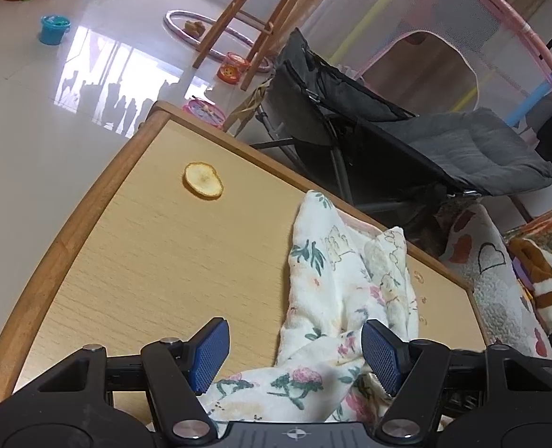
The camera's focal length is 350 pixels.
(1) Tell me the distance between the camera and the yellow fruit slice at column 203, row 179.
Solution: roughly 0.290 m
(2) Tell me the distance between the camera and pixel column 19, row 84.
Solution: roughly 0.877 m
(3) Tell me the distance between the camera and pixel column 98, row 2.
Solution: roughly 1.632 m
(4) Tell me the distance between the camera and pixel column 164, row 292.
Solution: roughly 0.202 m
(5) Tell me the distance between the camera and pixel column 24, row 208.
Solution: roughly 0.661 m
